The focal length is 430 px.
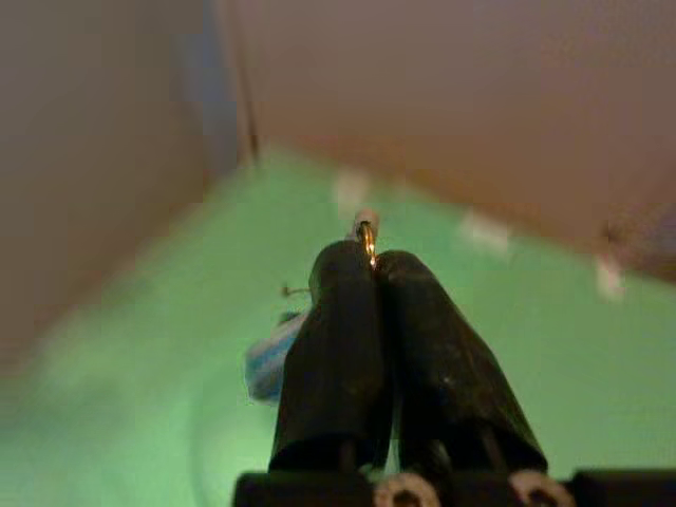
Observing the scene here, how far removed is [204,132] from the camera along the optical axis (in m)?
0.86

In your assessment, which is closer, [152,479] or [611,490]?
[611,490]

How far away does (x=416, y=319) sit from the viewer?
0.07m

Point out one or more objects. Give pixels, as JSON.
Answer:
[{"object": "key", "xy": [365, 226]}, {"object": "pale blue tag", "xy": [274, 356]}]

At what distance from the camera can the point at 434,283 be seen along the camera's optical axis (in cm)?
7.6

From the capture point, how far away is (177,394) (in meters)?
0.30

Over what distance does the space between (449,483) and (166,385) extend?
0.29 meters

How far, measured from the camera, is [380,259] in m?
0.09

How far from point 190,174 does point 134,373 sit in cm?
61.8

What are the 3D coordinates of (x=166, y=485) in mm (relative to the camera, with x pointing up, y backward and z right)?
(-145, -261, -106)

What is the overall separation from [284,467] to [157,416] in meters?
0.26

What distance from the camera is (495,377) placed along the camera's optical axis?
0.07 metres

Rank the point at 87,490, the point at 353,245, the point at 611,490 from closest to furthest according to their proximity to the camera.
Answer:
the point at 611,490
the point at 353,245
the point at 87,490

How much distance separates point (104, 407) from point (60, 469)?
1.63 inches

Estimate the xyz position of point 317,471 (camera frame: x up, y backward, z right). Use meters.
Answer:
(-0.037, -0.071, -0.003)

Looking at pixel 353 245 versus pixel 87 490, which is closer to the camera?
pixel 353 245

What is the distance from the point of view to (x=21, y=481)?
0.876 feet

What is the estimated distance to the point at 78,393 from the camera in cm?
30.2
